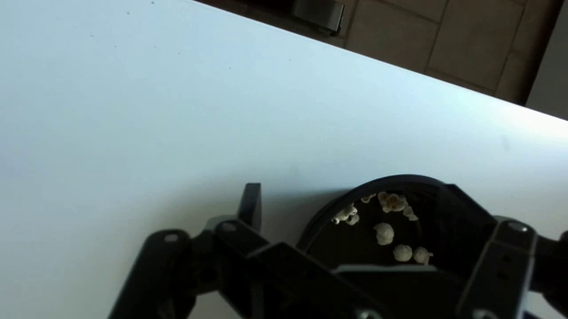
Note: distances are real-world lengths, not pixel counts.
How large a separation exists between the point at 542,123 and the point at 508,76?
991 mm

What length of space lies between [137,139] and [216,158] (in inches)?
2.25

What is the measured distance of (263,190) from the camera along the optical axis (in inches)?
10.43

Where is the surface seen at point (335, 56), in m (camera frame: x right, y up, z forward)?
(0.039, 0.082, 0.257)

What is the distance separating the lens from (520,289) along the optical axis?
0.259 ft

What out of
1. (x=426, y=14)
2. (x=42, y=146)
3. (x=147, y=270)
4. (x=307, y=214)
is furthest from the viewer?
(x=426, y=14)

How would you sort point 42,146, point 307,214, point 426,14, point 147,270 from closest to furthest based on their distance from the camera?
point 147,270 → point 42,146 → point 307,214 → point 426,14

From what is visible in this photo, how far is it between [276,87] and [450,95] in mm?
159

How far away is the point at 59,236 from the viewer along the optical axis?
234 millimetres

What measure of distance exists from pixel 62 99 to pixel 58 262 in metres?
0.118

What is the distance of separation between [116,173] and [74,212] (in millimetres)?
40

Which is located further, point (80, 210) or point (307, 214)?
point (307, 214)

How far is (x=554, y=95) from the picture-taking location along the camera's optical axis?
106.4 cm

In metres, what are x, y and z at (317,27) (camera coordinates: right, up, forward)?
(0.089, 0.370, 0.900)

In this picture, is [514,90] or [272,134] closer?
[272,134]

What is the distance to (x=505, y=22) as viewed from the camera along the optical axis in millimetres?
1089

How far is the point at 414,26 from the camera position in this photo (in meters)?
1.010

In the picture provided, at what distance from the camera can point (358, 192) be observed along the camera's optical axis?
0.754 ft

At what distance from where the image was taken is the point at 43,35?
0.207 m

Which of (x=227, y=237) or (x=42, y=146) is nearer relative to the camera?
(x=227, y=237)

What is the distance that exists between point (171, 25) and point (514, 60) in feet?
4.173

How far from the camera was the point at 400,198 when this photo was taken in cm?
28.2

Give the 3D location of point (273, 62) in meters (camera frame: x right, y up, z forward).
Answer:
(-0.009, 0.075, 0.246)
